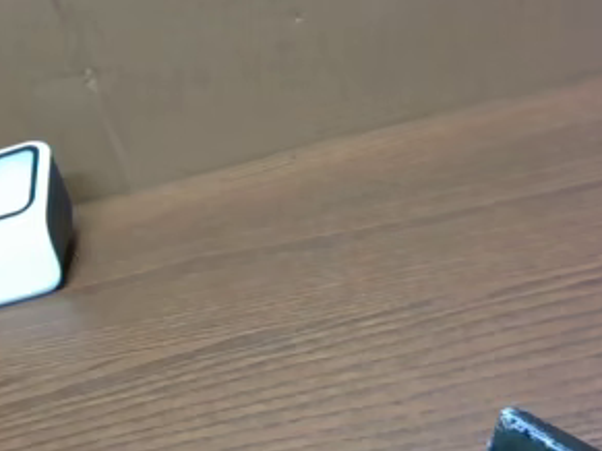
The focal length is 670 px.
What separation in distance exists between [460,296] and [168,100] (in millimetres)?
331

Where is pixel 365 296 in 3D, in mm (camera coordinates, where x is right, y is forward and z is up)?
(37, 428, -43)

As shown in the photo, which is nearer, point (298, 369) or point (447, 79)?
point (298, 369)

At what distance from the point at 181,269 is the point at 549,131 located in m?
0.300

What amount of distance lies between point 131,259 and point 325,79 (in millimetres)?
237

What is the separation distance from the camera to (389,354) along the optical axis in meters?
0.380

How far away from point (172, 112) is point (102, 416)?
0.324m

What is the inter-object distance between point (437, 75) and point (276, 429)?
38.0cm

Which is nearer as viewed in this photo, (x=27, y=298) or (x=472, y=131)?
(x=27, y=298)

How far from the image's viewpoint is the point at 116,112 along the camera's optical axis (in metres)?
0.614

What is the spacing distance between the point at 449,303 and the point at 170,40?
33.7 cm

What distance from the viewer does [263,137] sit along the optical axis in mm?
637

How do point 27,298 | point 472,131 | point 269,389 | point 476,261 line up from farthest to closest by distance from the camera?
point 472,131 → point 27,298 → point 476,261 → point 269,389

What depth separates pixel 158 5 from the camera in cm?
56.6

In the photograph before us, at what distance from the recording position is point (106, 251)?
55.2cm

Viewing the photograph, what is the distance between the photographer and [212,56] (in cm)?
59.4

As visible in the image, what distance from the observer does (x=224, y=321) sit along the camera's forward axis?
435mm

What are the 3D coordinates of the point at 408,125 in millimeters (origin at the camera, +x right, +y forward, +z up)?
(93, 631, 90)

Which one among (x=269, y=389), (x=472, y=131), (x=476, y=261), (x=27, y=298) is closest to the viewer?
(x=269, y=389)

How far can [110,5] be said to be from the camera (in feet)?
1.847

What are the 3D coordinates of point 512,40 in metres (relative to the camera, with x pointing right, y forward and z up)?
(0.174, 0.608, 0.157)

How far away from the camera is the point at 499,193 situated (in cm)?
49.6

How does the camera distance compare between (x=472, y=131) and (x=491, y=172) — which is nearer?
(x=491, y=172)
